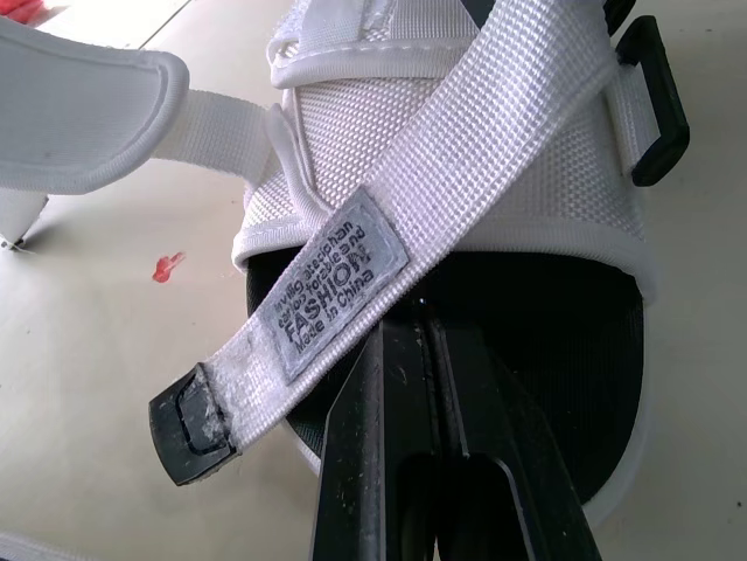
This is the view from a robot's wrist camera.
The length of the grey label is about 32 mm.
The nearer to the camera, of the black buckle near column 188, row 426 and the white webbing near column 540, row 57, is the white webbing.
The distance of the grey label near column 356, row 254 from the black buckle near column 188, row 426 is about 57 mm.
